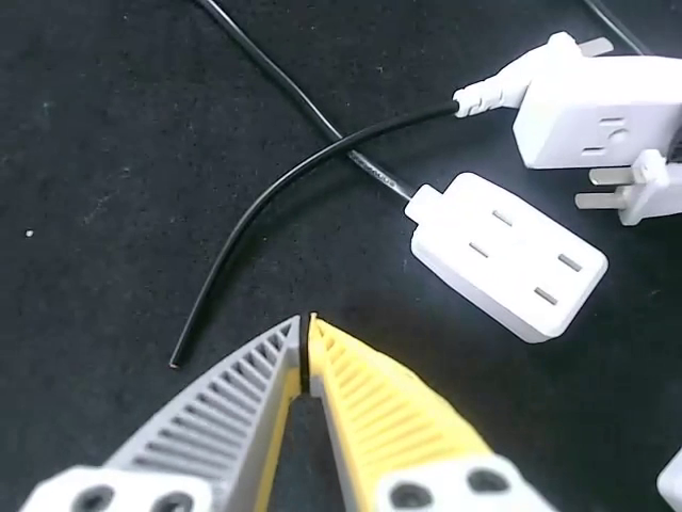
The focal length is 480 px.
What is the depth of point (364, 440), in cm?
8.7
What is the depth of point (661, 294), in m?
0.152
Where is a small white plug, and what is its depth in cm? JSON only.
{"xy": [650, 191], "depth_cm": 14.2}
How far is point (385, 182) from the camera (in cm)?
16.1
